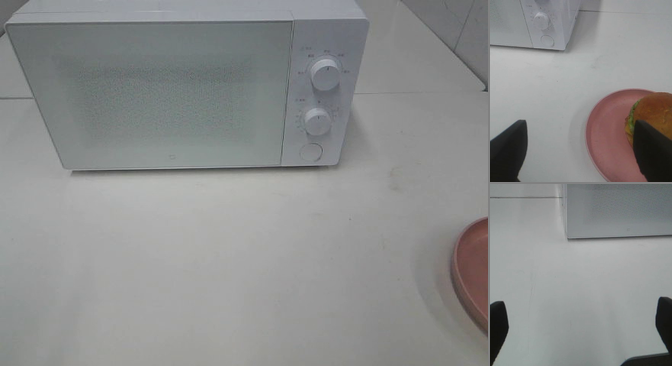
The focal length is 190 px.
I need to move sideways to line up with the microwave at (630,210), and the move is 123 millimetres to the right.
Judging by the wrist camera, the tool tip reaches alignment with the microwave at (630,210) by moving up.
Seen from the camera, the microwave at (630,210) lies at a depth of 476 millimetres.
